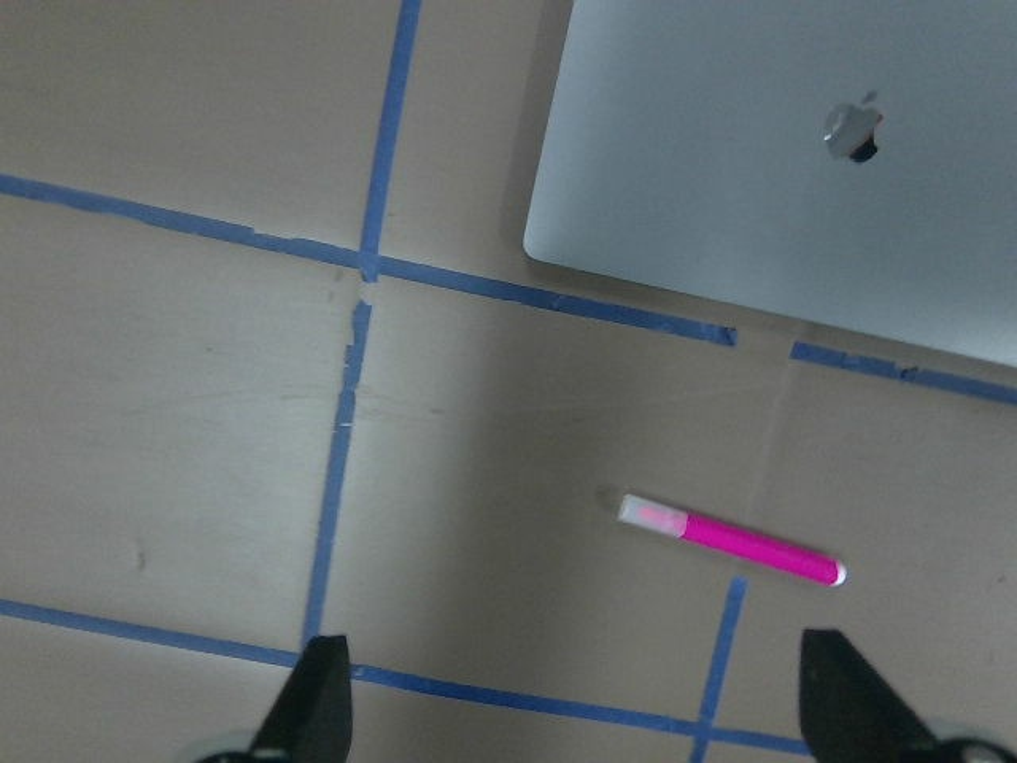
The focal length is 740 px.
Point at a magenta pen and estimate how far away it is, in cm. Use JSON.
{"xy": [658, 517], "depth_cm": 42.0}
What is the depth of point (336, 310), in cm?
40.5
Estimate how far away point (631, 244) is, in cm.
39.2
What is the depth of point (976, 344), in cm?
40.4
